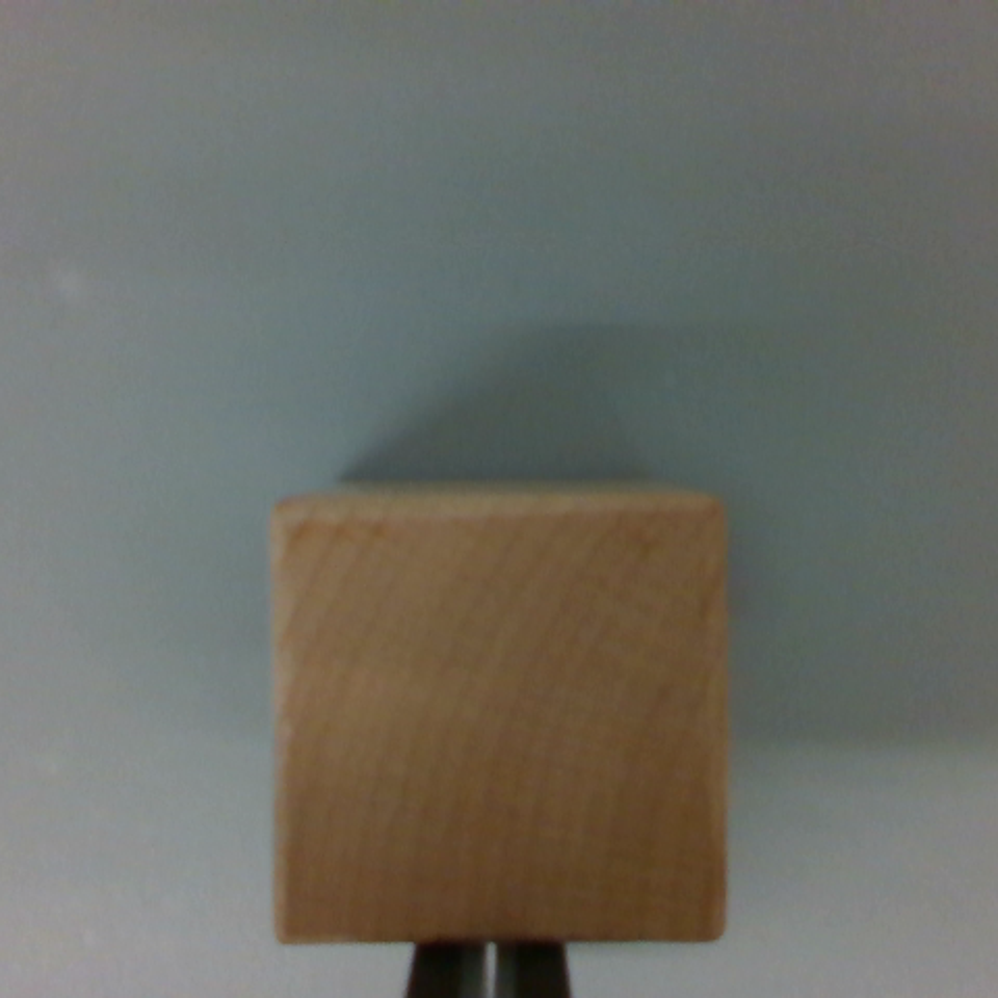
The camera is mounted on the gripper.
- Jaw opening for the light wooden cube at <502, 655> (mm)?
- ~42 mm.
